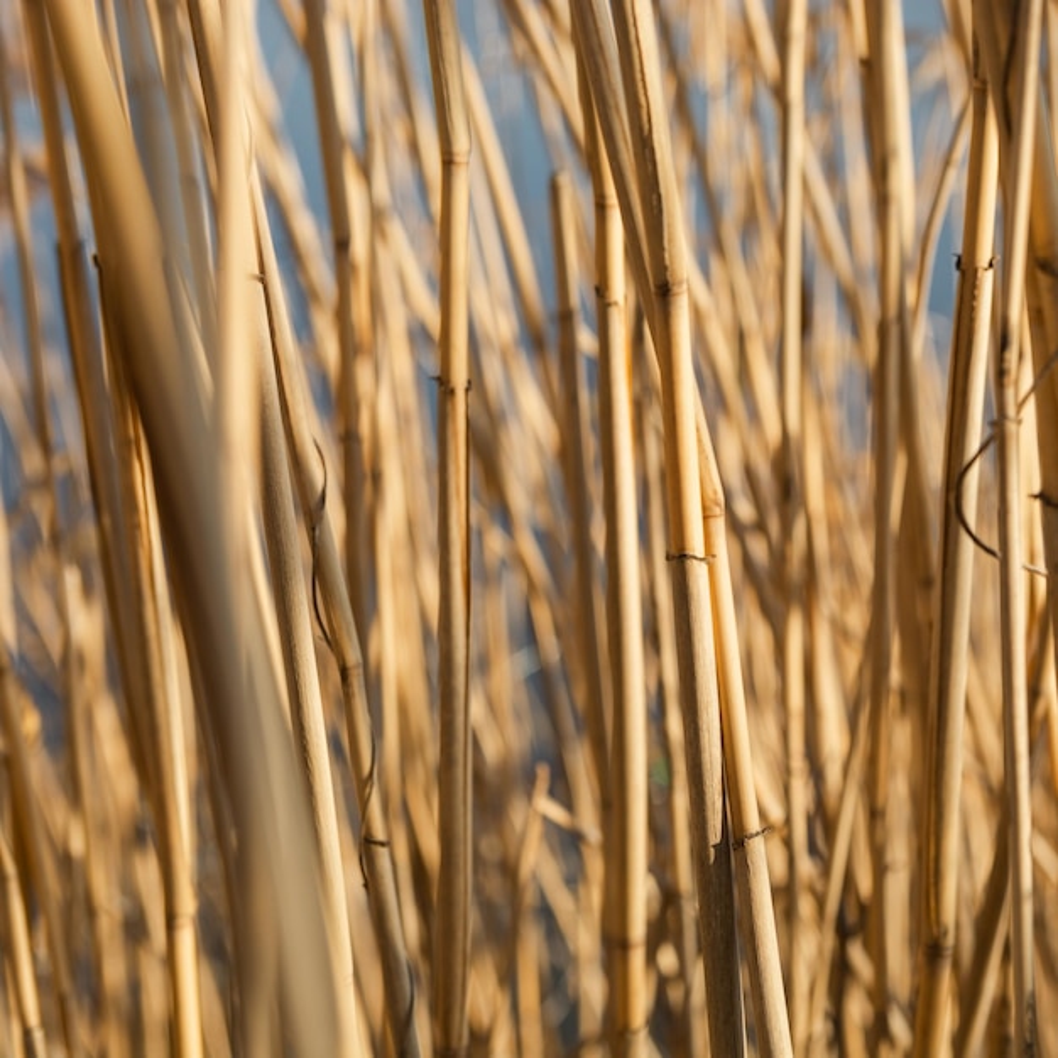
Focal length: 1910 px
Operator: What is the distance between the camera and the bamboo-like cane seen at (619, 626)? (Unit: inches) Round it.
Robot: 18 in
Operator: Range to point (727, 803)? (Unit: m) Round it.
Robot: 0.37 m
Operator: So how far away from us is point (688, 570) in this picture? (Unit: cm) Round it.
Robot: 36 cm
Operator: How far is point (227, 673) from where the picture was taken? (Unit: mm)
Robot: 273 mm
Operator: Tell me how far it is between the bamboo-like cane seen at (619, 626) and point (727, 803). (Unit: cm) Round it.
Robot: 9 cm
